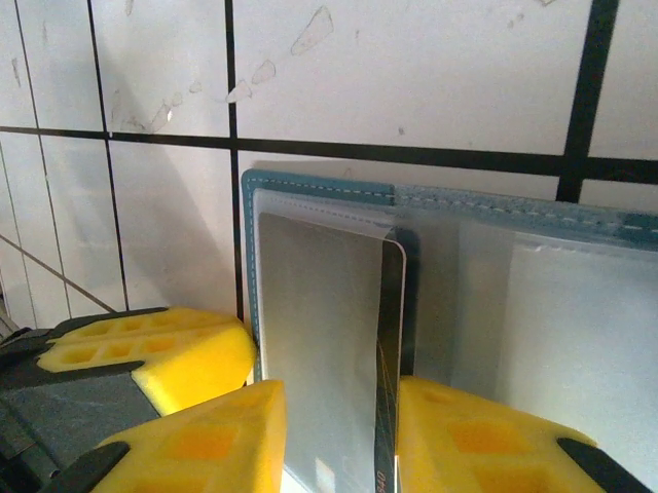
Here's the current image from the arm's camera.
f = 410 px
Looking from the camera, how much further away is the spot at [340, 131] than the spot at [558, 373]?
About 28 millimeters.
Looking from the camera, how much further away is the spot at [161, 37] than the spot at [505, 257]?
About 67 millimeters.
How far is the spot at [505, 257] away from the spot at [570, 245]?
About 12 millimeters.
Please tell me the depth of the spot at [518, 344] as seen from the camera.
About 83 millimeters.
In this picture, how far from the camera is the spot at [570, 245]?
About 74 millimeters.
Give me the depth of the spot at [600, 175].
About 71 millimeters.
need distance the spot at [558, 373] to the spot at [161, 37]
About 163 millimeters.
